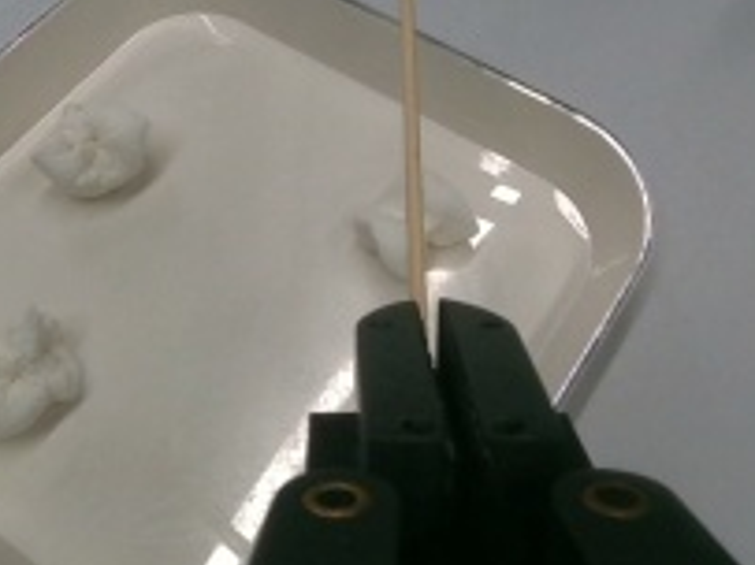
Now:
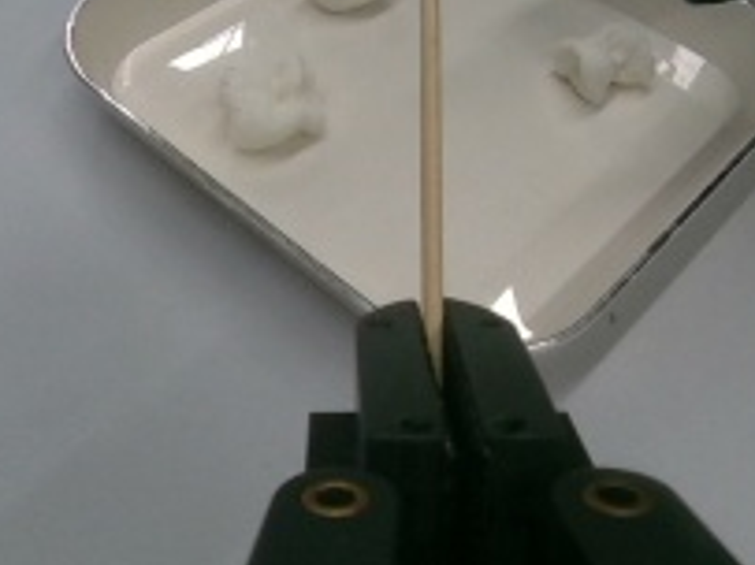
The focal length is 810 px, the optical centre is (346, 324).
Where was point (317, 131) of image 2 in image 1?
[74, 395]
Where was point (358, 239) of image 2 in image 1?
[133, 546]
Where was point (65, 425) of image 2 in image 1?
out of view
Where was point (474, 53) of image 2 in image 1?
[264, 227]
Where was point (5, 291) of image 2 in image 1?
out of view
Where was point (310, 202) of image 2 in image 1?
[72, 500]
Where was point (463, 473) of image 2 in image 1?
on the gripper
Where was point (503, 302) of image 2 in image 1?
out of view
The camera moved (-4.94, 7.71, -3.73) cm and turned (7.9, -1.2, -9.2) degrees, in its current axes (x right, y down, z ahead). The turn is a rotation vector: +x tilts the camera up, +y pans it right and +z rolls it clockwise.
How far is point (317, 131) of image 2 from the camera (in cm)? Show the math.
In image 1: (74, 395)
Lens distortion: small
Corrected for the turn = (74, 395) rotated by (-7.9, 1.2, 9.2) degrees = (71, 464)
Shift in y = 464 − 131 = 333 px
Pixels from centre = 464 − 324 = 140 px
Depth = (focal length × move down − pixels from centre × move ahead) ÷ shift = (810 × 7.71 − 140 × (-3.73)) ÷ 333 = (6245.1 − (-522.2)) ÷ 333 = 6767.3 ÷ 333 = 20.3 cm
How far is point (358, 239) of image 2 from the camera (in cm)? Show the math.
In image 1: (133, 546)
Lens distortion: small
Corrected for the turn = (133, 546) rotated by (-7.9, 1.2, 9.2) degrees = (98, 631)
Shift in y = 631 − 239 = 392 px
Pixels from centre = 631 − 324 = 307 px
Depth = (focal length × move down − pixels from centre × move ahead) ÷ shift = (810 × 7.71 − 307 × (-3.73)) ÷ 392 = (6245.1 − (-1145.11)) ÷ 392 = 7390.21 ÷ 392 = 18.9 cm
